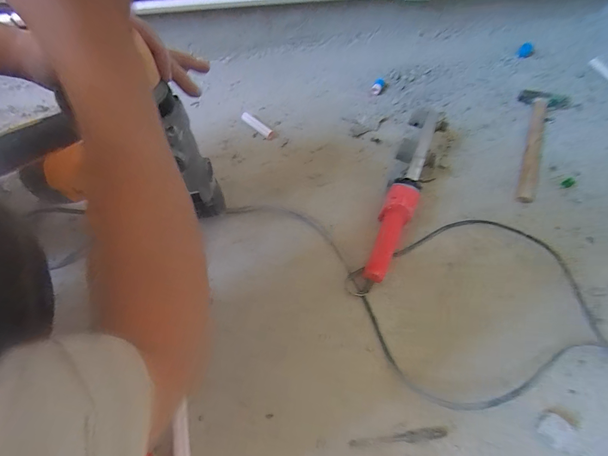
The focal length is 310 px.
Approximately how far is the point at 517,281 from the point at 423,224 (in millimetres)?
178

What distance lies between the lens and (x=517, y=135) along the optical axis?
0.67 metres

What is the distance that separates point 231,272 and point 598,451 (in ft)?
1.94

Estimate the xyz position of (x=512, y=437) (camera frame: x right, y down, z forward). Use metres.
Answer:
(0.295, 0.297, 0.433)

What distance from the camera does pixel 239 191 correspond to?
59.7cm

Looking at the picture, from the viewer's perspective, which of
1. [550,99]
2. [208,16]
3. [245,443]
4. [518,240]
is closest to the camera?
[245,443]

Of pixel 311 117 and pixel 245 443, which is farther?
pixel 311 117

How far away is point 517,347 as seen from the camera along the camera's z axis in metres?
0.47

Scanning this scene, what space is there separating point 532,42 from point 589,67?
147 mm

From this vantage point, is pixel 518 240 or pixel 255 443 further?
pixel 518 240

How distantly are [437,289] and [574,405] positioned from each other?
0.24 meters

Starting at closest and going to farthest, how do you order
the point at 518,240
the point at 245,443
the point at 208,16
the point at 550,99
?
1. the point at 245,443
2. the point at 518,240
3. the point at 208,16
4. the point at 550,99

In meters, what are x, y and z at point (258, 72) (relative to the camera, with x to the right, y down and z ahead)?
(-0.109, -0.371, 0.729)

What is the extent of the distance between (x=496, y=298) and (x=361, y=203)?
0.908 feet

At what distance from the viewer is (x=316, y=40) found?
27.04 inches

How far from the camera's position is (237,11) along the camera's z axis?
0.61 m

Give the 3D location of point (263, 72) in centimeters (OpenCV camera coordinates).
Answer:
(-9.5, -37.1, 72.8)

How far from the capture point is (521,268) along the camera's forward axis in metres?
0.53

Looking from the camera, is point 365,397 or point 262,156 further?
point 262,156

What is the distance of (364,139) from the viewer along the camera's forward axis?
669 mm

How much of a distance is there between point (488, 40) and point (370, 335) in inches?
30.43

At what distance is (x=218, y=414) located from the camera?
0.44 metres

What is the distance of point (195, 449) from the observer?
0.42 meters
